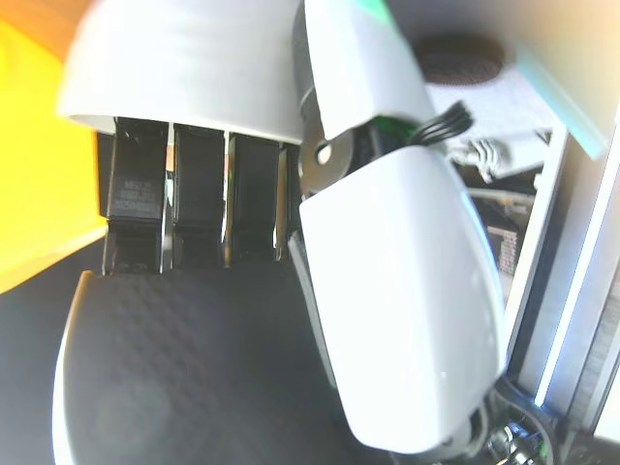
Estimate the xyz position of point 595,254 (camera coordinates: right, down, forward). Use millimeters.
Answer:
(362, 6, 375)

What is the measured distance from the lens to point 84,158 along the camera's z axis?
9.25 inches

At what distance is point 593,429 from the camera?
36.1cm

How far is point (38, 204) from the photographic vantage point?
0.592 feet

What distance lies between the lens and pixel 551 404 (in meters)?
0.40

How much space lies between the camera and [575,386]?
0.38 metres

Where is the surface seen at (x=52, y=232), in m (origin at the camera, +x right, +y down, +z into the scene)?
(-0.167, -0.011, 0.191)

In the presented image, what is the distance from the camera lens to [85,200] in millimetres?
233

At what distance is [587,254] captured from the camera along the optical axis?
1.256ft

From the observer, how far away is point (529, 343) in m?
0.44

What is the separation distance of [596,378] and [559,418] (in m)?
0.08

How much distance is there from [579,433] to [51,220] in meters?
0.60

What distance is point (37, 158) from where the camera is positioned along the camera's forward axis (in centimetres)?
18.2

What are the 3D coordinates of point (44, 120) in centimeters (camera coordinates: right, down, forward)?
(-17.4, -8.4, 19.0)
